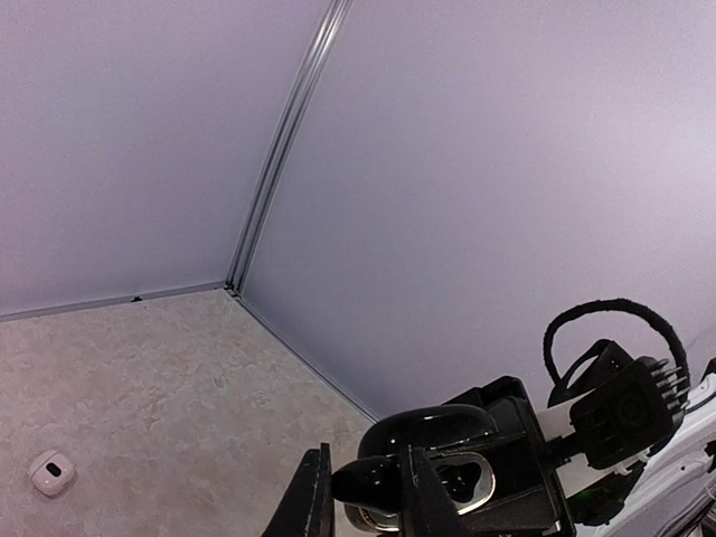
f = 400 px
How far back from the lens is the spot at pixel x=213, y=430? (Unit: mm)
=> Approximately 486 mm.
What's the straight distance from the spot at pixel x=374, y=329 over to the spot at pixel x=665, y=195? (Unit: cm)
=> Approximately 53.6 cm.
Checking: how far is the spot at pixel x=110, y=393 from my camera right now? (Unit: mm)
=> Approximately 451 mm.
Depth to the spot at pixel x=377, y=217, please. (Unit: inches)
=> Approximately 27.2 in.
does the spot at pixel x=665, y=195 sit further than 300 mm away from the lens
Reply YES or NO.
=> YES.
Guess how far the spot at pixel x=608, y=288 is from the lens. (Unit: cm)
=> Approximately 49.6 cm.
